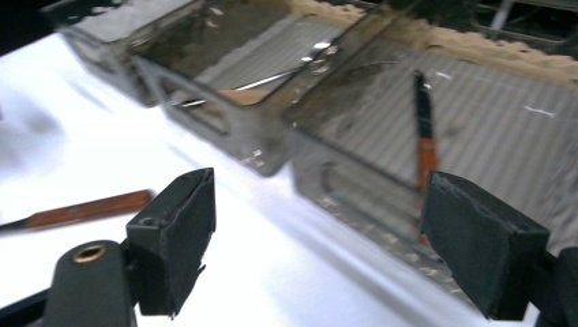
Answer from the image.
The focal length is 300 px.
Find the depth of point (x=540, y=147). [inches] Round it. Around 9 inches.
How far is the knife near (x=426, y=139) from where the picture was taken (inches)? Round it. Around 10 inches.
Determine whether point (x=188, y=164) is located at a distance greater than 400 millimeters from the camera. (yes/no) No.
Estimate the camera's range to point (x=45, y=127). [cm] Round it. Around 33 centimeters.
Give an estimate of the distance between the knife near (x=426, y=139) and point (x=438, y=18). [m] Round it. Around 0.15 meters.
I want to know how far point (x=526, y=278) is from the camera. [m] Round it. Around 0.06 meters.
